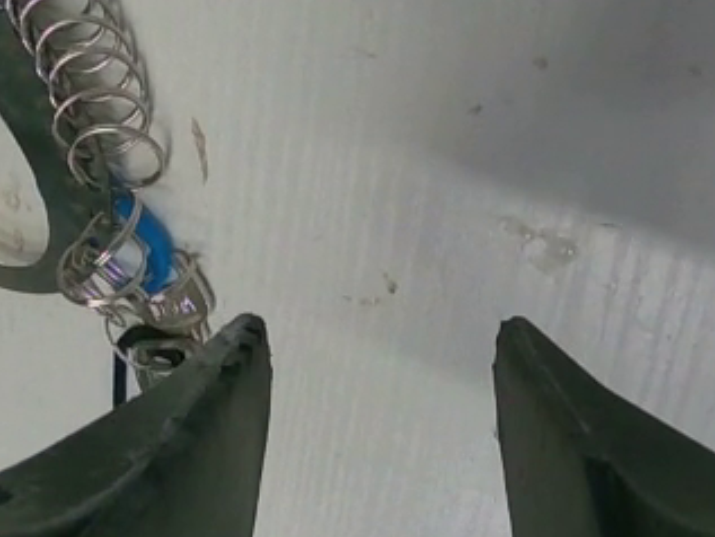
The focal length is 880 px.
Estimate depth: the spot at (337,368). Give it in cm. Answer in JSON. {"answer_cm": 22.0}
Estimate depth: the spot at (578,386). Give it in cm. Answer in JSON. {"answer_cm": 10.8}
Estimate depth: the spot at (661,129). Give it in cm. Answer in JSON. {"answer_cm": 16.4}
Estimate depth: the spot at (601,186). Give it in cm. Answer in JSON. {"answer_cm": 17.3}
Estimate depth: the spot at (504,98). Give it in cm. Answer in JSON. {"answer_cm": 17.5}
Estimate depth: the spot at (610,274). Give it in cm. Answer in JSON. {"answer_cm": 18.0}
